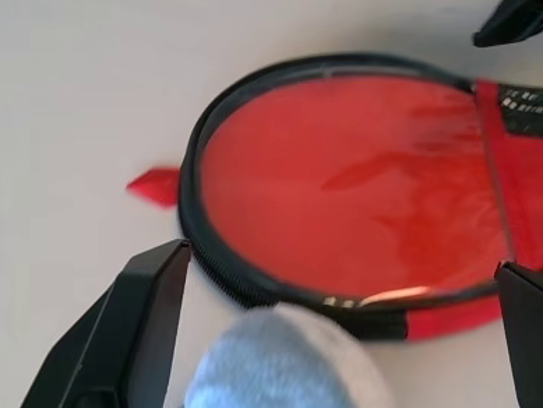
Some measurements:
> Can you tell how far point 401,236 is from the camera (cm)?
25.8 centimeters
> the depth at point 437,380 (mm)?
222 millimeters
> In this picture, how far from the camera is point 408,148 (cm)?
29.4 centimeters
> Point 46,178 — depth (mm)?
298 millimeters
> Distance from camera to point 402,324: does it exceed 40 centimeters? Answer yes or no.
No
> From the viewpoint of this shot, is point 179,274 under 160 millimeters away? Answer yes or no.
Yes
